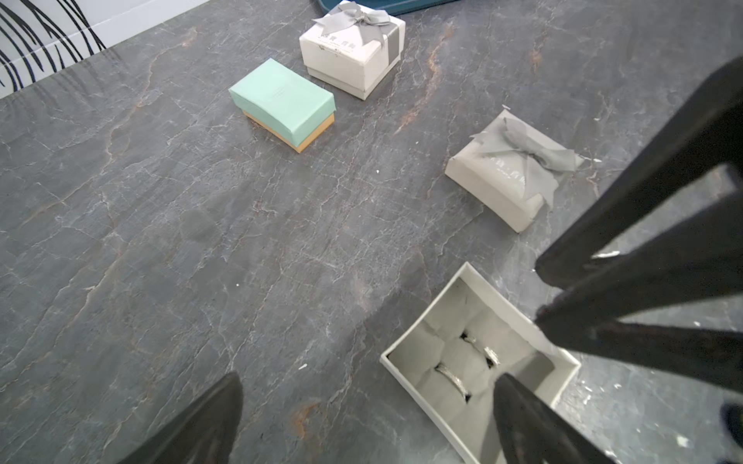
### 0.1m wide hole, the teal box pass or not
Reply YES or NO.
YES

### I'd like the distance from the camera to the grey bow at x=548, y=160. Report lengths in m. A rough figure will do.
0.20m

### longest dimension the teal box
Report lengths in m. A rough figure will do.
0.08m

